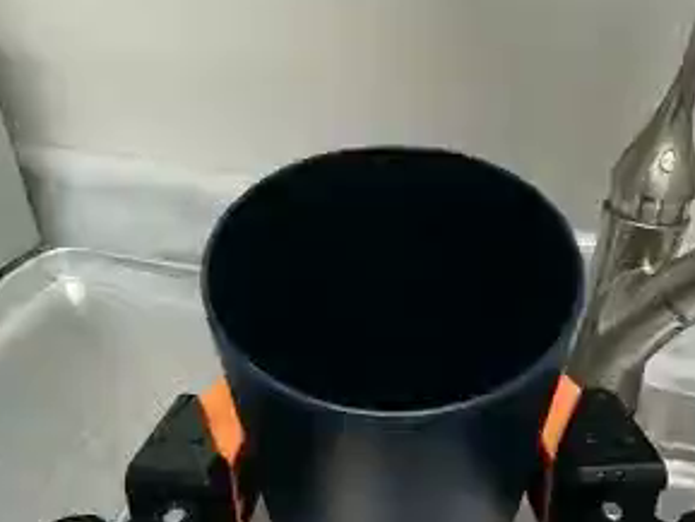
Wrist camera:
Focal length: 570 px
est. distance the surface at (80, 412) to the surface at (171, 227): 17.9 centimeters
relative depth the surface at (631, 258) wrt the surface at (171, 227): -20.6 centimeters
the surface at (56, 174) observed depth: 53.7 centimeters
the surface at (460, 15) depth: 39.2 centimeters
